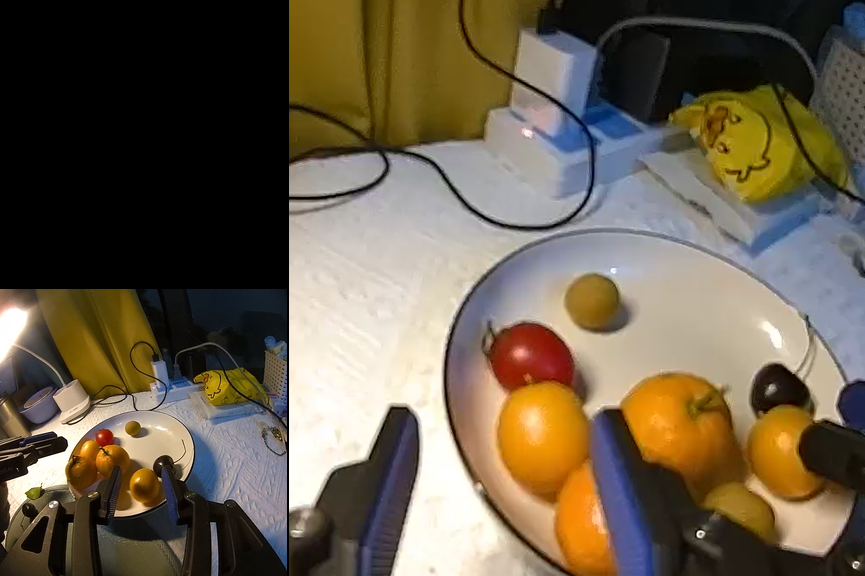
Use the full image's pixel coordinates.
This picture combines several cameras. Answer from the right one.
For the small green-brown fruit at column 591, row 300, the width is 3 cm.
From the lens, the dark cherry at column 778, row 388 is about 20 cm away.
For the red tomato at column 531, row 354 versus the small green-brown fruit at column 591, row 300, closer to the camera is the red tomato.
